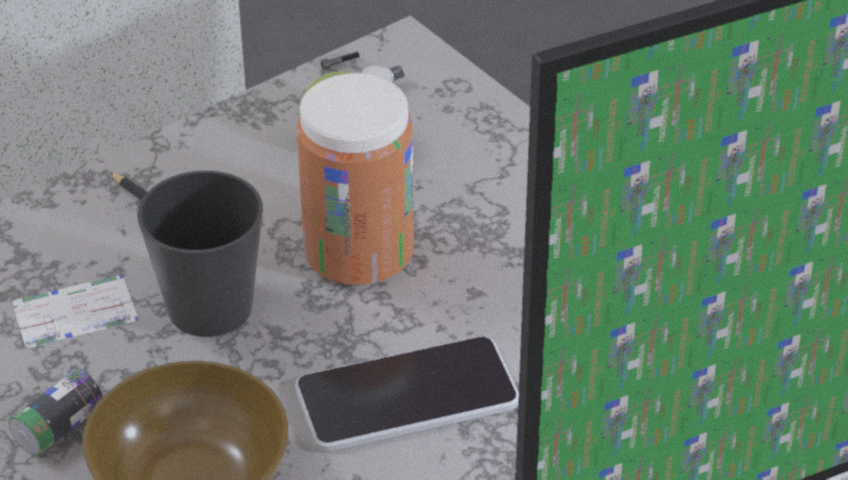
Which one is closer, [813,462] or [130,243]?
[813,462]

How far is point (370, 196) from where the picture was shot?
1.480m

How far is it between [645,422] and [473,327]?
1.429 feet

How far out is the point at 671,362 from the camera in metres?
1.061

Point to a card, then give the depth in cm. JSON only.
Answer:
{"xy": [74, 311], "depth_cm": 152.4}

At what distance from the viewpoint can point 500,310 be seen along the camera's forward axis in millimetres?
1524

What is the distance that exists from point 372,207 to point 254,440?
20.0 cm

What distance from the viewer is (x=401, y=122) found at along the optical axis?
146.3 centimetres

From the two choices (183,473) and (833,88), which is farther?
(183,473)

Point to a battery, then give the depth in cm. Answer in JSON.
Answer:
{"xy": [55, 412], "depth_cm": 140.7}

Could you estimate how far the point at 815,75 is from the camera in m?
0.968

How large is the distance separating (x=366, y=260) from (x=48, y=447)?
0.912 ft

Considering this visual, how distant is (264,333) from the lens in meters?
1.507

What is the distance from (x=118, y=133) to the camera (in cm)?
210.4

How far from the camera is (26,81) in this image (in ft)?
6.522

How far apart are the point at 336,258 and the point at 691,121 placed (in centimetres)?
60.9

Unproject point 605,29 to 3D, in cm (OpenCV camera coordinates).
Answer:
(30.4, -35.3, 337.2)

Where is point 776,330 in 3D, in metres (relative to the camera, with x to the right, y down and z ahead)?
(0.190, 0.049, 1.084)

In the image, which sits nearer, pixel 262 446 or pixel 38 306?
pixel 262 446
